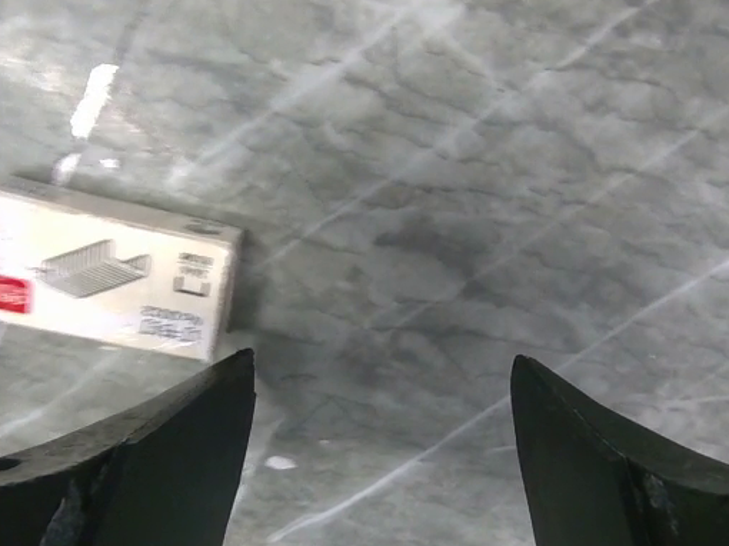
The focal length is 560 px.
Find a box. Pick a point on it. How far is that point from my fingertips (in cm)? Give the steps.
Where the fingertips would meet: at (380, 368), depth ≈ 14.9 cm
Box: at (45, 257), depth ≈ 12.3 cm
Forward = object depth − fingertip depth = 12.3 − 14.9 = -2.6 cm
Right of the fingertips ≈ -7.3 cm
Down from the fingertips ≈ -2.7 cm
Total distance = √(forward² + right² + down²) = √((-2.6)² + (-7.3)² + (-2.7)²) = 8.2 cm
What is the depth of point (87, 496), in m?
0.071
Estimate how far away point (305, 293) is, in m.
0.150
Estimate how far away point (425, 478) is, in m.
0.179
